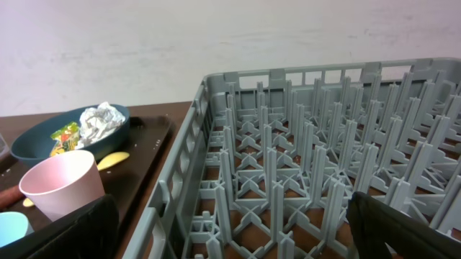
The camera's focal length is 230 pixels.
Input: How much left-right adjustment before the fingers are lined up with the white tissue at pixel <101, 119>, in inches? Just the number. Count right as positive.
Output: -10.0
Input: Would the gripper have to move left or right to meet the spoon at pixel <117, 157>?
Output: left
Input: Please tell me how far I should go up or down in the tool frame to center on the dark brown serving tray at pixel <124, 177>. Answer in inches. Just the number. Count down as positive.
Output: 6.2
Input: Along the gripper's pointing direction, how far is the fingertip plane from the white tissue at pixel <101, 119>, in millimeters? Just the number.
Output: 355
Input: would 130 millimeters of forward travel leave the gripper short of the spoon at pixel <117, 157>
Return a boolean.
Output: true
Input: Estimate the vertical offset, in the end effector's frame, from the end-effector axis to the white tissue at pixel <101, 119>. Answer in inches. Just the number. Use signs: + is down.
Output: 4.1
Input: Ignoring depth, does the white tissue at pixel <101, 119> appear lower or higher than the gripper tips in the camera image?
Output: higher
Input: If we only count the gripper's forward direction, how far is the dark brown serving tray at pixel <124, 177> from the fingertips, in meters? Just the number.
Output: 0.237
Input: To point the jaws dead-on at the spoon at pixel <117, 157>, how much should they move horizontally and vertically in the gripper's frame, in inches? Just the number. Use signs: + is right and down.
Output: [-7.8, 5.8]
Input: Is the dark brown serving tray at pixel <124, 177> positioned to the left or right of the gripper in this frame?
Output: left
